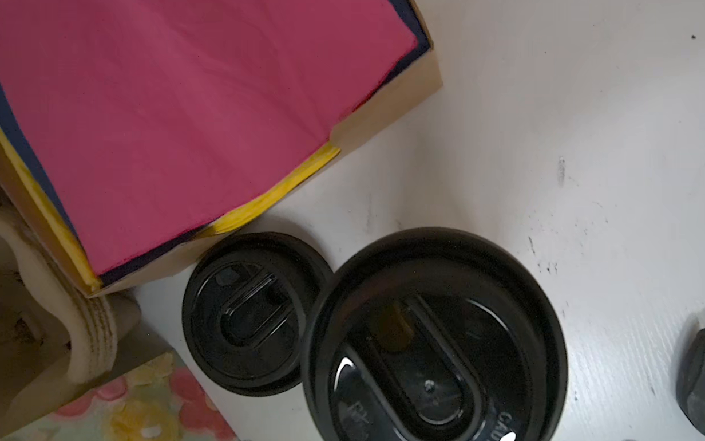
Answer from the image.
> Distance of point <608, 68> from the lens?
I'd say 19.9 centimeters.
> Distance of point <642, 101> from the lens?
It's 19.4 centimeters away.
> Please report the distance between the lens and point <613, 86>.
Estimated at 19.8 centimeters.
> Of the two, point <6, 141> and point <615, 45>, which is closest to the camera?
It's point <615, 45>.
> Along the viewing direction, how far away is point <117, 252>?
Around 22.1 centimeters.
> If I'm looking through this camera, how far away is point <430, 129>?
About 22.7 centimeters.
